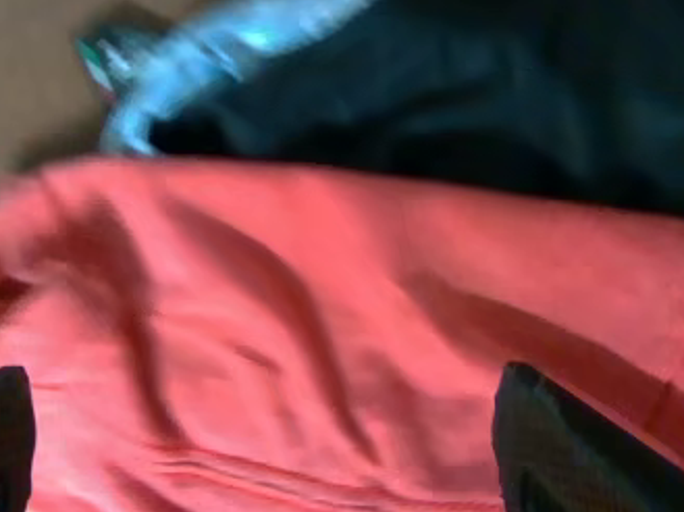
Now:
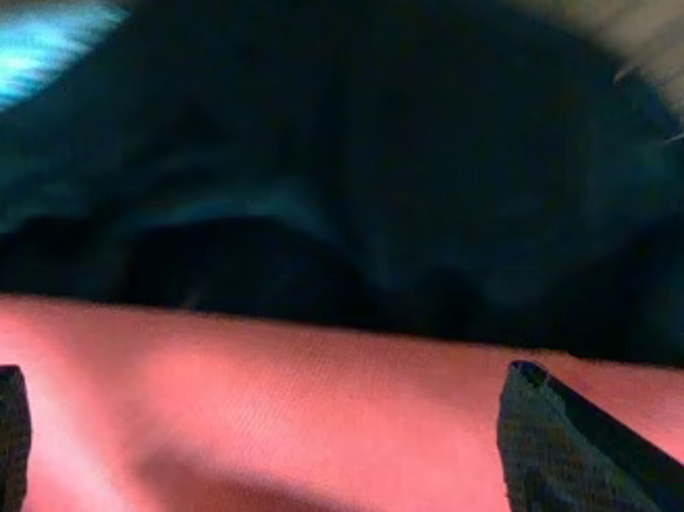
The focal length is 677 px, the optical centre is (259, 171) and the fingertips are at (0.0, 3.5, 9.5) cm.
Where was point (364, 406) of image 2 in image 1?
[570, 251]
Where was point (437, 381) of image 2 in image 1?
[625, 236]
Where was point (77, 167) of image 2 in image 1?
[357, 92]
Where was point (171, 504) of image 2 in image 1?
[430, 307]
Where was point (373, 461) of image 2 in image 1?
[574, 289]
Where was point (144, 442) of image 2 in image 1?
[408, 265]
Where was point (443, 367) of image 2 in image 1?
[630, 226]
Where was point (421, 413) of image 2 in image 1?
[611, 257]
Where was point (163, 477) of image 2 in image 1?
[425, 287]
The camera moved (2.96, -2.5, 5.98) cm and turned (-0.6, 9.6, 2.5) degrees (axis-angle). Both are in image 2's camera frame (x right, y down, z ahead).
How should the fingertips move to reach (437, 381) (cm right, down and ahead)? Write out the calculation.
Same point in image 1: (625, 236)
Lens distortion: small
Without the rotation = (625, 236) rotated by (0.6, -9.6, -2.5) degrees = (491, 212)
Disparity in y = 212 − 381 = -169 px
Pixels from centre = 212 − 171 = 41 px
Depth = (focal length × move down − pixels from centre × move ahead) ÷ disparity = (677 × (-2.5) − 41 × 5.98) ÷ (-169) = (-1692.5 − 245.18) ÷ (-169) = -1937.68 ÷ (-169) = 11.5 cm
Right of the camera = (x − centre x) × depth ÷ focal length = (437 − 259) × 11.5 ÷ 677 = 3.0 cm
Down from the camera = (y − centre y) × depth ÷ focal length = (381 − 171) × 11.5 ÷ 677 = 3.6 cm
Offset = (right, down, depth) − fingertips = (3.0, 3.6, 11.5) − (0.0, 3.5, 9.5) = (3.0, 0.1, 2.0) cm
Would closing now pinch that exact spot? no
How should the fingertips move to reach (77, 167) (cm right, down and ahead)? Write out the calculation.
Same point in image 1: (357, 92)
Lens distortion: small
Without the rotation = (357, 92) rotated by (0.6, -9.6, -2.5) degrees = (239, 84)
Disparity in x = 239 − 77 = 162 px
Pixels from centre = 239 − 259 = -20 px
Depth = (focal length × move right − pixels from centre × move ahead) ÷ disparity = (677 × 2.96 − (-20) × 5.98) ÷ 162 = (2003.92 − (-119.6)) ÷ 162 = 2123.52 ÷ 162 = 13.1 cm
Right of the camera = (x − centre x) × depth ÷ focal length = (77 − 259) × 13.1 ÷ 677 = -3.5 cm
Down from the camera = (y − centre y) × depth ÷ focal length = (167 − 171) × 13.1 ÷ 677 = -0.1 cm
Offset = (right, down, depth) − fingertips = (-3.5, -0.1, 13.1) − (0.0, 3.5, 9.5) = (-3.5, -3.6, 3.6) cm
Would closing now pinch that exact spot? no
